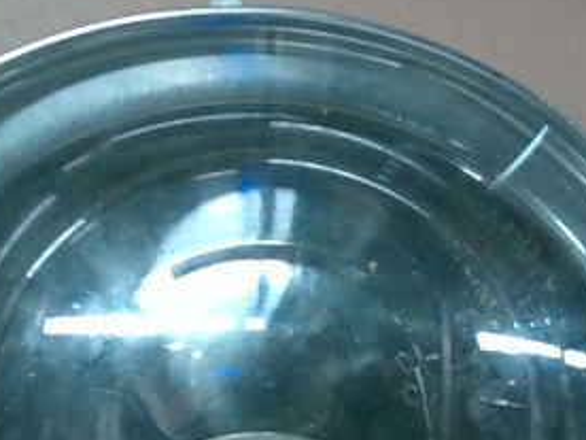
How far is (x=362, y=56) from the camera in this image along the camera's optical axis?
163mm

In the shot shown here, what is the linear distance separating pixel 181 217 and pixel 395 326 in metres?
0.052

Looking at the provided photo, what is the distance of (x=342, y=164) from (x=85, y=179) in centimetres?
5.3

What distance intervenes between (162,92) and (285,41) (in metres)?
0.026

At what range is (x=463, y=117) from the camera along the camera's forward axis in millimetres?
167

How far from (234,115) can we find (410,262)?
48 millimetres

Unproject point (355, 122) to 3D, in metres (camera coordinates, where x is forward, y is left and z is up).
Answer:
(0.169, -0.013, 0.019)

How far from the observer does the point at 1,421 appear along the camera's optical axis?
6.95 inches

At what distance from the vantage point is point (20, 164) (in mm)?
168

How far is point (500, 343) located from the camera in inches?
7.04

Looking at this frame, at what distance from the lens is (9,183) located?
0.169 m

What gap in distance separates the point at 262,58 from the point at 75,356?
0.073 m

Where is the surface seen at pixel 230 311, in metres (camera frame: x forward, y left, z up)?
(0.175, 0.013, -0.020)

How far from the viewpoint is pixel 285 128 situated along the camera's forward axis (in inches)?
6.68

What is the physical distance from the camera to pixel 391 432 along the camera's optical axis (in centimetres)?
17.9

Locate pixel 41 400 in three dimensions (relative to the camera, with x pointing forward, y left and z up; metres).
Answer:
(0.176, 0.055, -0.039)

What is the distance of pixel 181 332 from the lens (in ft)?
0.573

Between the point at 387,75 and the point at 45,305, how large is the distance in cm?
8.5
